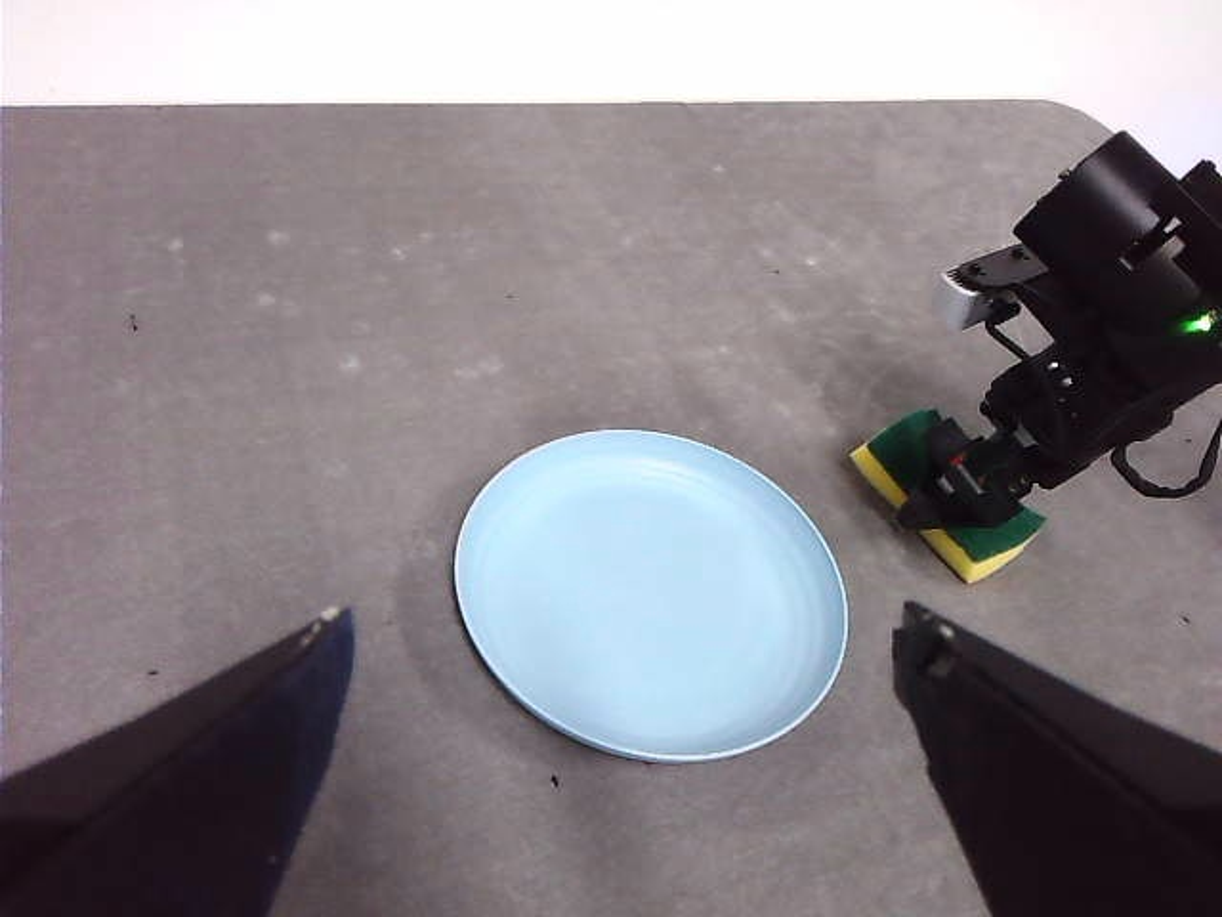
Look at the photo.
Taking depth into account, what's the distance between the sponge @ (892, 459) and the plate @ (652, 593)?
The direct distance between the sponge @ (892, 459) and the plate @ (652, 593) works out to 17.6 centimetres.
Determine the physical width of the plate @ (652, 593).
To fit around the plate @ (652, 593), the fingers should spread 19.9 centimetres.
